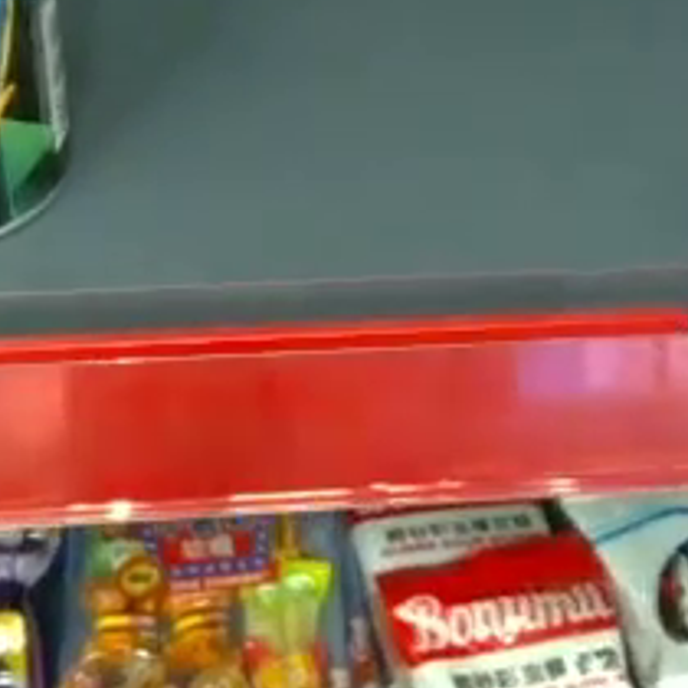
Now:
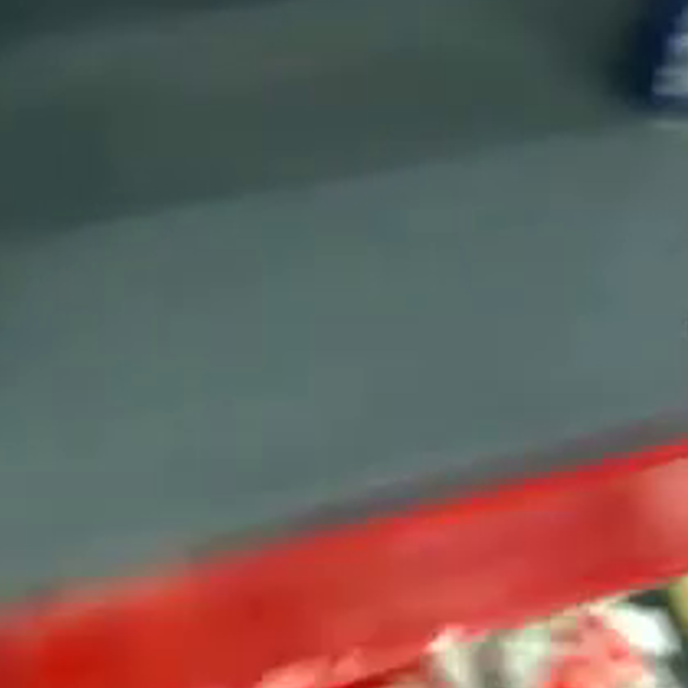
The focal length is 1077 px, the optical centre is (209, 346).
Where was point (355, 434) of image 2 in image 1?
[655, 223]
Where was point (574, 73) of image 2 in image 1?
out of view
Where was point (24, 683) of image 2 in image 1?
[213, 426]
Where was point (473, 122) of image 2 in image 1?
out of view
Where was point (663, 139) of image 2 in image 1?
out of view
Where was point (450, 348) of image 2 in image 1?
out of view
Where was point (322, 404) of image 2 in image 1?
[616, 186]
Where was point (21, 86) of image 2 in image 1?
out of view
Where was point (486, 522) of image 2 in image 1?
out of view
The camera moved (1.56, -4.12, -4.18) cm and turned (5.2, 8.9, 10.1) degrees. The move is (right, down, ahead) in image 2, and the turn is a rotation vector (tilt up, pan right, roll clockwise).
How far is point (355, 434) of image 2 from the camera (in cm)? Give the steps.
In image 1: (655, 223)
Lens distortion: small
Without the rotation = (655, 223) rotated by (-5.2, -8.9, -10.1) degrees = (449, 267)
Disparity in y = 267 - 434 = -167 px
Pixels from centre = 267 - 346 = -79 px
Depth = (focal length * move down - pixels from centre * move ahead) / disparity = (1077 * (-4.12) - (-79) * (-4.18)) / (-167) = (-4437.24 - 330.22) / (-167) = -4767.46 / (-167) = 28.5 cm
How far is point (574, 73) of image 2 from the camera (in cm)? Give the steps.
In image 1: out of view, so can't triangulate
Estimated depth ~ 43.3 cm
